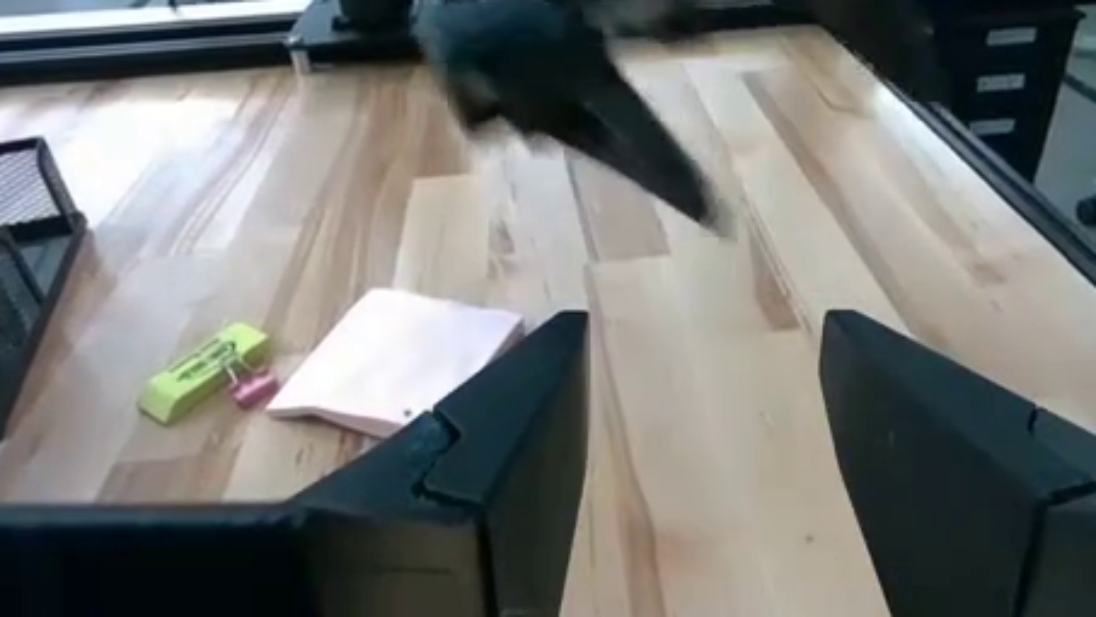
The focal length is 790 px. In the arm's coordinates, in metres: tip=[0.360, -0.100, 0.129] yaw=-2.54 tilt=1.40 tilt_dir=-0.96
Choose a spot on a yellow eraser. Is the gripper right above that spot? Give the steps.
Yellow eraser: pixel (187, 385)
Going straight down, the gripper lands: below the image
Error right in the image ≈ -0.194 m
Error up in the image ≈ 0.144 m
Image right, in the arm's axes = (cos(yaw), sin(yaw)) = (cos(-2.54), sin(-2.54)) = (-0.824, -0.566)
Image up, in the arm's axes = (-sin(yaw), cos(yaw)) = (0.566, -0.824)
Move = error right × image right + error up × image up = -0.194 × (-0.824, -0.566) + 0.144 × (0.566, -0.824) = (0.241, -0.009) m
Goal = tip + move = (0.360, -0.100) + (0.241, -0.009) = (0.601, -0.109) m
Distance to move = √(0.241² + (-0.009)²) = 0.241 m
Lined up (within 0.02 m)? 0.241 ≥ 0.02, so no
